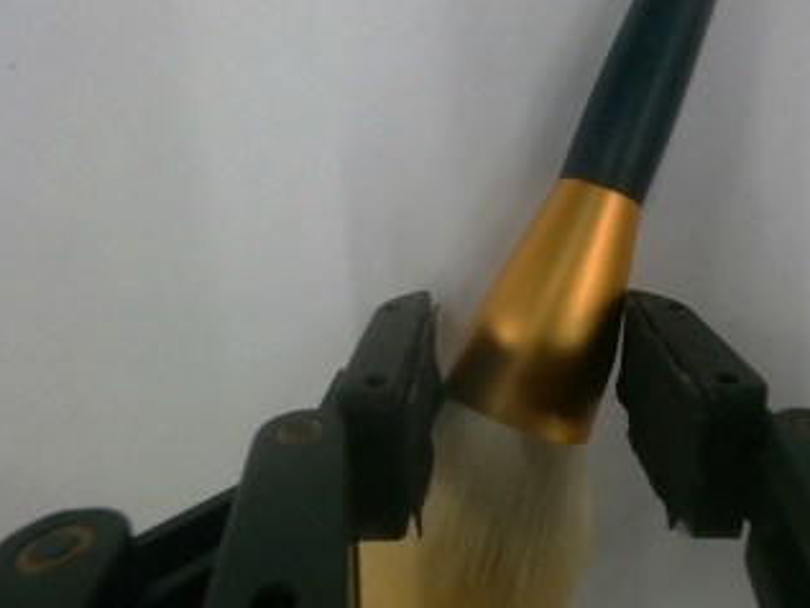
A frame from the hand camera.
Scanning sideways across the image, starting from which edge, left or right, would the gold ferrule turn up later? Answer: left
Were the photo reflected across its vertical midline, where would the gold ferrule end up, right or left? Answer: left
